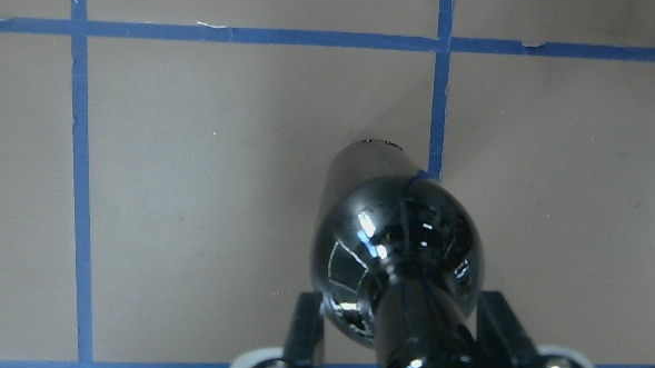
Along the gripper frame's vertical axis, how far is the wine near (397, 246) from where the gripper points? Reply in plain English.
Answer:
Offset is 1.4 centimeters up.
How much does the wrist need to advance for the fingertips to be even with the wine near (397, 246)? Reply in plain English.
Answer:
About 3.1 centimeters.
